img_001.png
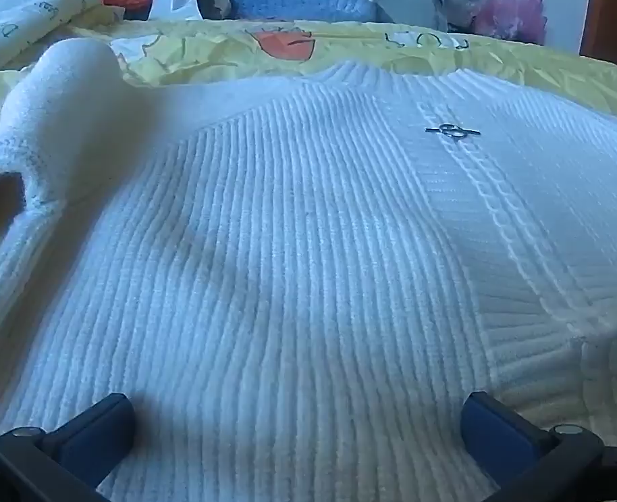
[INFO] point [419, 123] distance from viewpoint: 12.7 in
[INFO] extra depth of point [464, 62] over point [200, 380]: 13.1 in
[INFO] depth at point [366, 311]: 6.9 in
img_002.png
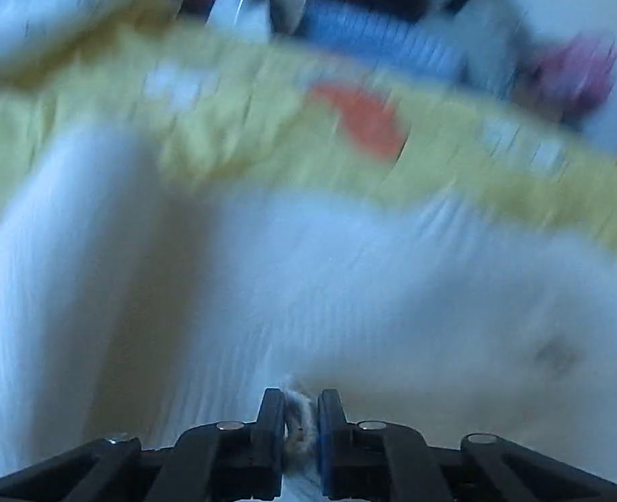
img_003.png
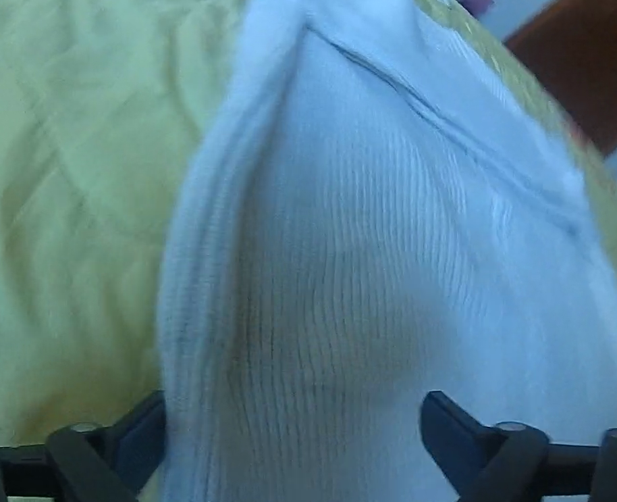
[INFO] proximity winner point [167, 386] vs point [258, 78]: point [167, 386]
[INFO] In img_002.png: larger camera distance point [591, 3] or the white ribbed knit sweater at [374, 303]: point [591, 3]
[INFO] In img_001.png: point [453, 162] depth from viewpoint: 10.9 in
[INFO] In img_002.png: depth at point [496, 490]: 2.8 in
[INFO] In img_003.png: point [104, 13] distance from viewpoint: 8.5 in
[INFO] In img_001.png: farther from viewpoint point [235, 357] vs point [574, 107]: point [574, 107]
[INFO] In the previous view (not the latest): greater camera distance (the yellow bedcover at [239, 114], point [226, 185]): the yellow bedcover at [239, 114]
